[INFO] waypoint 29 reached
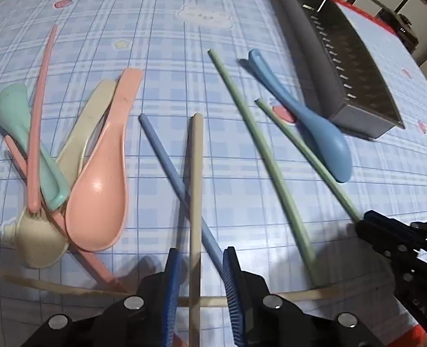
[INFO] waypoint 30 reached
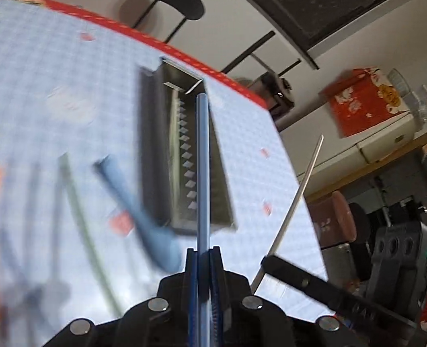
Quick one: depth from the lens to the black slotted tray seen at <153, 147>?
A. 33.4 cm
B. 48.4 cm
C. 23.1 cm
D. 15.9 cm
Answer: A
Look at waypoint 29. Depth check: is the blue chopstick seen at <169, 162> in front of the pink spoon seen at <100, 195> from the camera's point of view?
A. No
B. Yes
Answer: A
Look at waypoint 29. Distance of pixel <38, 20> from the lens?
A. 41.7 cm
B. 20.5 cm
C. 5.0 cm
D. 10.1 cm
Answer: B
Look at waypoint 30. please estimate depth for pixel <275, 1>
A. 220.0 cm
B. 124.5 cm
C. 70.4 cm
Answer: B
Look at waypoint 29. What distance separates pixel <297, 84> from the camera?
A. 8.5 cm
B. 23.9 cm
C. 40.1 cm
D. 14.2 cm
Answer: B
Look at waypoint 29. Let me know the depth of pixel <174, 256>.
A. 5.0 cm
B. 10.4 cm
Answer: B
